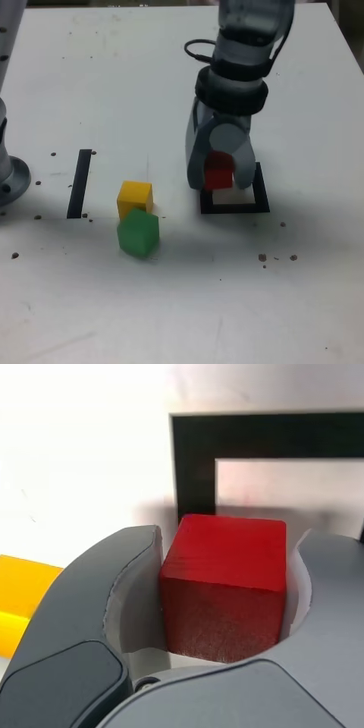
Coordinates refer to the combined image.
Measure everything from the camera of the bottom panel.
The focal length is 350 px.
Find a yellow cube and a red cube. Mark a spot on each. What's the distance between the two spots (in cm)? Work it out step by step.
Yellow cube: pixel (8, 602), depth: about 17.7 cm
Red cube: pixel (225, 586), depth: about 10.7 cm
Gap across the image: about 9.8 cm
Depth gap = 17.7 - 10.7 = 7.0 cm
Distance = sqrt(gap across the image^2 + depth gap^2) = sqrt(9.8^2 + 7.0^2) = 12.0 cm
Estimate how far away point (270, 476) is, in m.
0.14
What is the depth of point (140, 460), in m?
0.15
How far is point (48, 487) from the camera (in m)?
0.17
